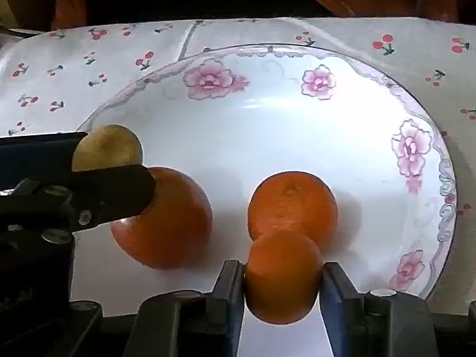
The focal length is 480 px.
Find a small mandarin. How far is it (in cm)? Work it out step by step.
Pixel: (282, 276)
Edges: (274, 324), (289, 229)
Size in the image = √((289 - 274)² + (324 - 229)²) = 96 px
Real size ≈ 2.8 cm
Depth = focal length × real size / size in the image = 480 × 2.8 / 96 = 14.0 cm
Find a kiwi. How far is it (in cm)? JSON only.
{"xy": [106, 147], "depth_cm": 16.3}
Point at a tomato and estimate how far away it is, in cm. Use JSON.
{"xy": [167, 219], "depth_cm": 17.8}
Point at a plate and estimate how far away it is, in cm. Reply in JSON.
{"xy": [343, 115], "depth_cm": 22.8}
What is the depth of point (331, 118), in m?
0.231
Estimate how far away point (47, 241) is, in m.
0.099
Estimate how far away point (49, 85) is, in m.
0.315
